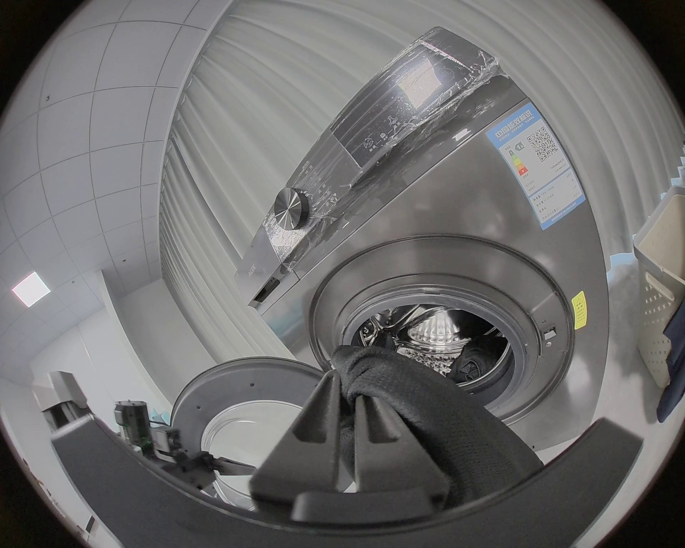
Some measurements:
What's the distance to point column 245, row 115 from the camera position?
about 0.775 metres
How far away does point column 404, row 202 sit from the point where this was shot?
about 0.182 metres
nearer the camera? point column 379, row 327 or point column 483, row 381
point column 483, row 381
Camera-to-point column 316, row 317 range?
about 0.339 metres
